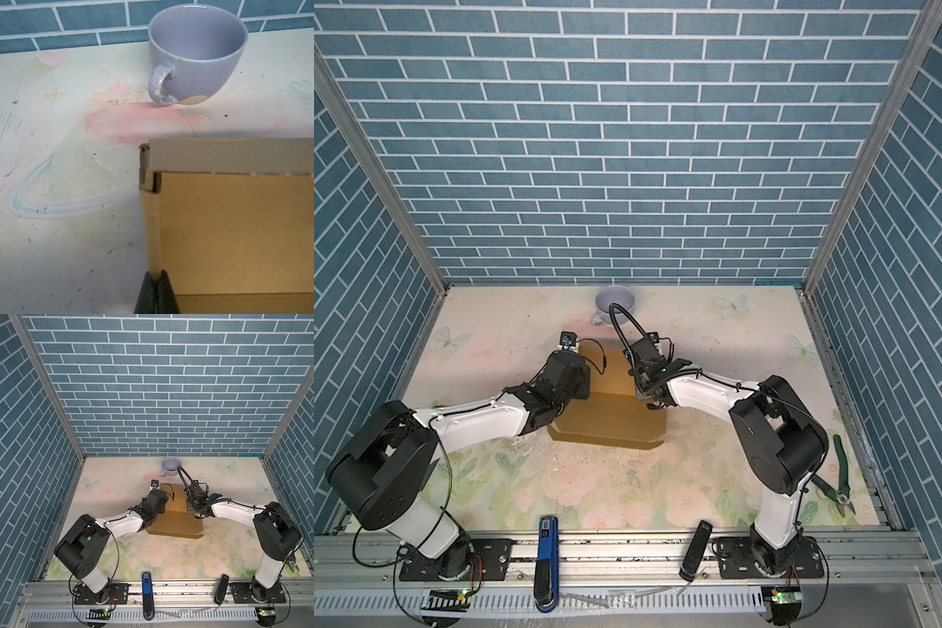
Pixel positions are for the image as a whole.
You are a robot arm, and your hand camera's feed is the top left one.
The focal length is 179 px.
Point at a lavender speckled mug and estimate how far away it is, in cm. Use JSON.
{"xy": [196, 52], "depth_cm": 27.9}
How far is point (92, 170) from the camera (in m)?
0.224
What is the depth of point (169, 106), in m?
0.270
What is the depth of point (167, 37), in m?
0.254
